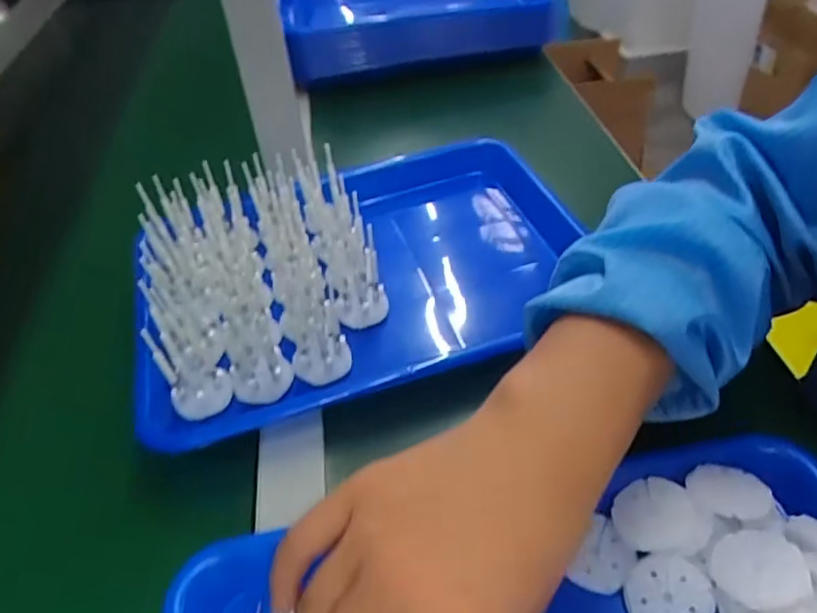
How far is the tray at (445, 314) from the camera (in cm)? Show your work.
Edge pixels: (136, 369), (581, 228)
Actual span ≈ 34.8 cm
Apparent span = √((581 − 136)² + (369 − 228)²) = 467 px
Focal length ≈ 640 px
Distance from the camera = focal length × actual span ÷ apparent span = 640 × 34.8 ÷ 467 = 47.7 cm
